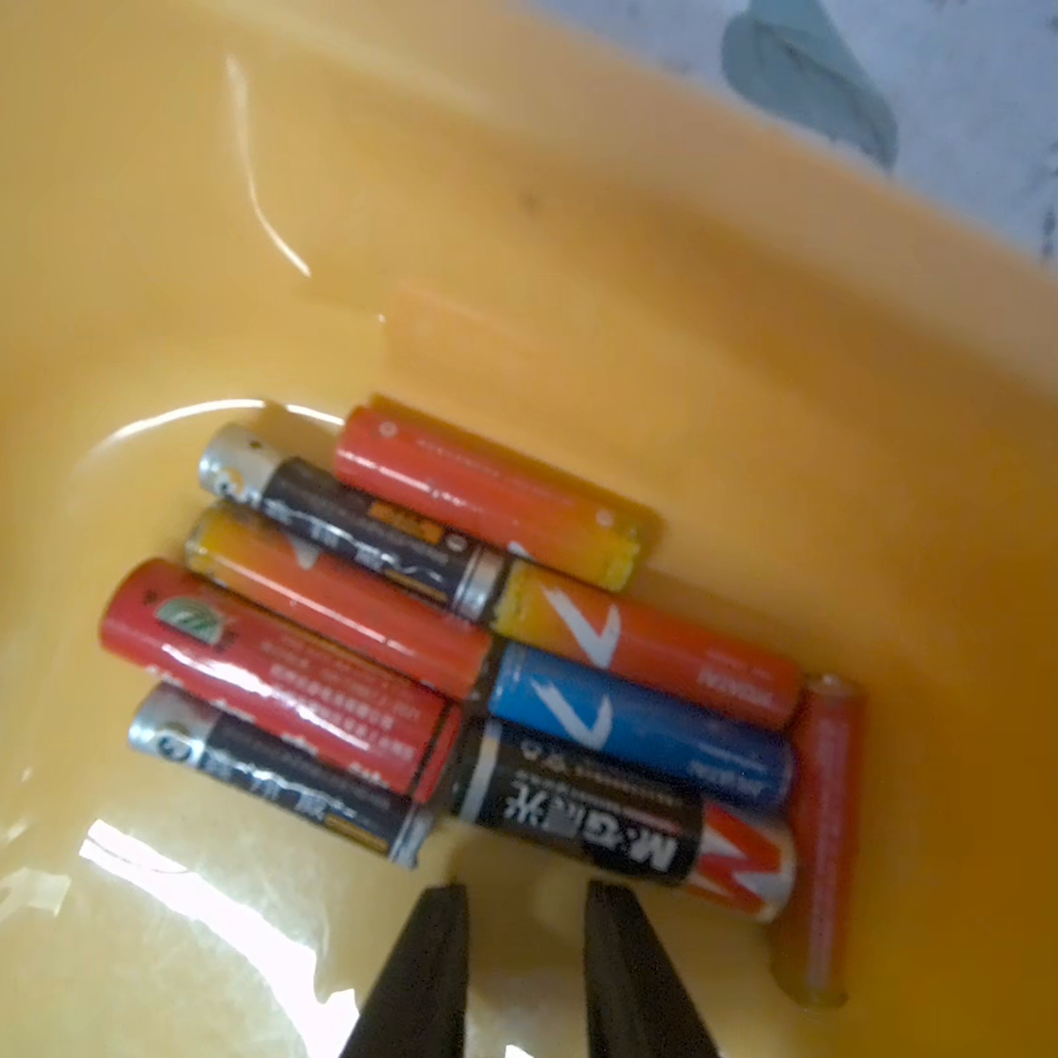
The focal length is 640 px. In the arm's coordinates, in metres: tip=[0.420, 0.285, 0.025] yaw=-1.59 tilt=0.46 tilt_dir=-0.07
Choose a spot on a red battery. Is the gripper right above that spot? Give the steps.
Red battery: pixel (370, 722)
Going straight down, the gripper lands at: (528, 913)
Gap right in the picture ≈ -0.022 m
Gap up in the picture ≈ 0.031 m
Picture right, in the arm's axes = (cos(yaw), sin(yaw)) = (cos(-1.59), sin(-1.59)) = (-0.019, -1.000)
Picture up, in the arm's axes = (-sin(yaw), cos(yaw)) = (1.000, -0.019)
Move = gap right · picture right + gap up · picture up = -0.022 · (-0.019, -1.000) + 0.031 · (1.000, -0.019) = (0.031, 0.021) m
New position = tip + move = (0.420, 0.285) + (0.031, 0.021) = (0.451, 0.306) m
Length of the move = √(0.031² + 0.021²) = 0.037 m
Lined up (within 0.02 m)? 0.037 ≥ 0.02, so no
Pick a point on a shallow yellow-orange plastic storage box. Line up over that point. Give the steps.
Shallow yellow-orange plastic storage box: pixel (1, 241)
Going straight down, the gripper lands at: (528, 913)
Gap right in the picture ≈ -0.061 m
Gap up in the picture ≈ 0.084 m
Picture right, in the arm's axes = (cos(yaw), sin(yaw)) = (cos(-1.59), sin(-1.59)) = (-0.019, -1.000)
Picture up, in the arm's axes = (-sin(yaw), cos(yaw)) = (1.000, -0.019)
Move = gap right · picture right + gap up · picture up = -0.061 · (-0.019, -1.000) + 0.084 · (1.000, -0.019) = (0.085, 0.059) m
New position = tip + move = (0.420, 0.285) + (0.085, 0.059) = (0.505, 0.344) m
Length of the move = √(0.085² + 0.059²) = 0.103 m
Lined up to begin with (within 0.02 m)? 0.103 ≥ 0.02, so no
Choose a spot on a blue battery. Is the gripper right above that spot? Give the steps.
Blue battery: pixel (561, 698)
Going straight down, the gripper lands at: (528, 913)
Gap right in the picture ≈ 0.004 m
Gap up in the picture ≈ 0.034 m
Picture right, in the arm's axes = (cos(yaw), sin(yaw)) = (cos(-1.59), sin(-1.59)) = (-0.019, -1.000)
Picture up, in the arm's axes = (-sin(yaw), cos(yaw)) = (1.000, -0.019)
Move = gap right · picture right + gap up · picture up = 0.004 · (-0.019, -1.000) + 0.034 · (1.000, -0.019) = (0.034, -0.005) m
New position = tip + move = (0.420, 0.285) + (0.034, -0.005) = (0.454, 0.280) m
Length of the move = √(0.034² + (-0.005)²) = 0.034 m
Lined up (within 0.02 m)? 0.034 ≥ 0.02, so no
